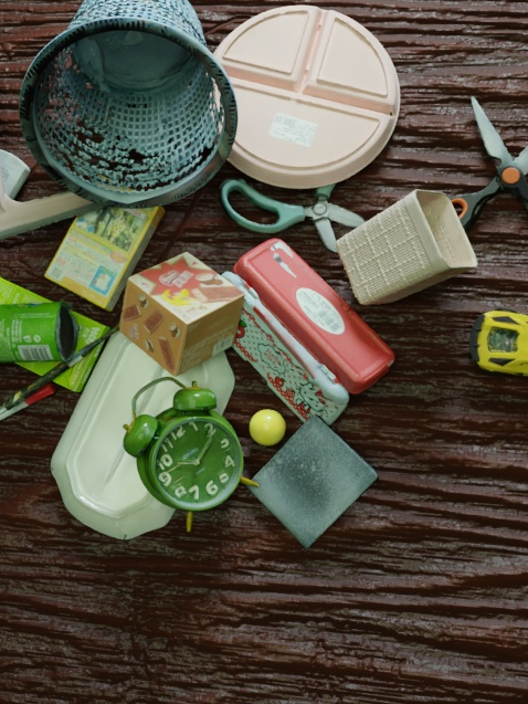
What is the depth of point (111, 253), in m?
1.179
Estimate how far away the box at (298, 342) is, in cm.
113.3
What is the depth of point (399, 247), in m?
1.038
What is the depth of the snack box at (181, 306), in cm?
111.1
